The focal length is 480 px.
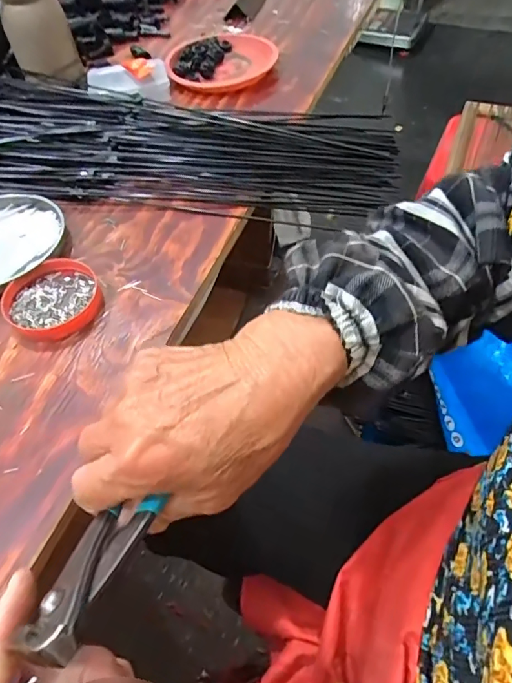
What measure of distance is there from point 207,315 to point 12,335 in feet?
2.560

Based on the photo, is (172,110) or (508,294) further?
(172,110)

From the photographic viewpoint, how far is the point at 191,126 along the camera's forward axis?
55.1 centimetres

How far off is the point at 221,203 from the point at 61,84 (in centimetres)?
30.9

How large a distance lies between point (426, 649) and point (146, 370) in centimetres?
23.7

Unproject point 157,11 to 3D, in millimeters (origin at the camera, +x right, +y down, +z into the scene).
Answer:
(-168, -565, 805)

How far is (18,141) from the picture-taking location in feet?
1.769

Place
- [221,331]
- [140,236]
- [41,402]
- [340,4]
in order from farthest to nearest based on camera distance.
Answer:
[221,331] > [340,4] > [140,236] > [41,402]

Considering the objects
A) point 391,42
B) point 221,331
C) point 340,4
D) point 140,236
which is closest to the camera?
point 140,236

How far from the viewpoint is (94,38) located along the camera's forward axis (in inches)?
27.60

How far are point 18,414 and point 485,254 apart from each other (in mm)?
339

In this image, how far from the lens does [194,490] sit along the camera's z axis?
0.215 meters

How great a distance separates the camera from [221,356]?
0.767 feet

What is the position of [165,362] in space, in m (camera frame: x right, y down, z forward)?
(-0.045, 0.010, 0.235)

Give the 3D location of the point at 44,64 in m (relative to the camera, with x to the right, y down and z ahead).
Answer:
(-0.271, -0.354, 0.604)

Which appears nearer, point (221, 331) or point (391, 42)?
point (221, 331)

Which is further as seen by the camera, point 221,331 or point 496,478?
point 221,331

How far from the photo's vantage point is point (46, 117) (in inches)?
21.84

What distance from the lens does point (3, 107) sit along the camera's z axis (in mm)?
571

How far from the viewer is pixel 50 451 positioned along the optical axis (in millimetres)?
337

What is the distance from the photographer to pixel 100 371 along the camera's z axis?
38.1 centimetres

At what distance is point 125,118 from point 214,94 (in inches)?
5.85

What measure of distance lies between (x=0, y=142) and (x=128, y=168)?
15.8 centimetres
